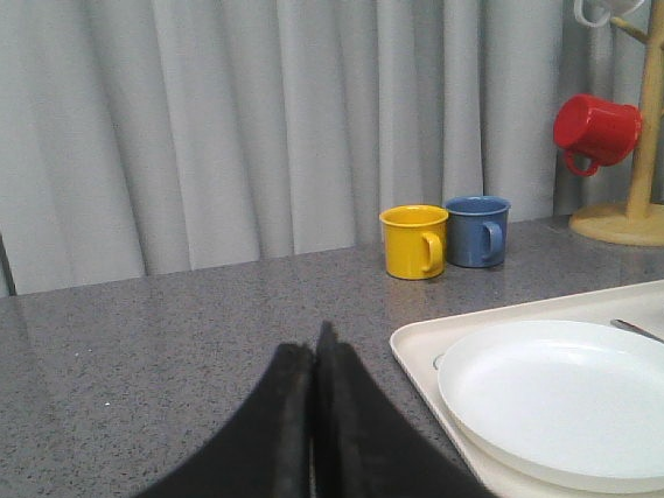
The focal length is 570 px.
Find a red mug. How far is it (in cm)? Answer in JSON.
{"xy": [595, 131], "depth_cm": 67.4}
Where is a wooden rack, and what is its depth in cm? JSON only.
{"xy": [645, 140], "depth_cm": 70.4}
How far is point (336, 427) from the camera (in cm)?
8.2
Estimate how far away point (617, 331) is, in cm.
46.5
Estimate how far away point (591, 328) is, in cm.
47.7
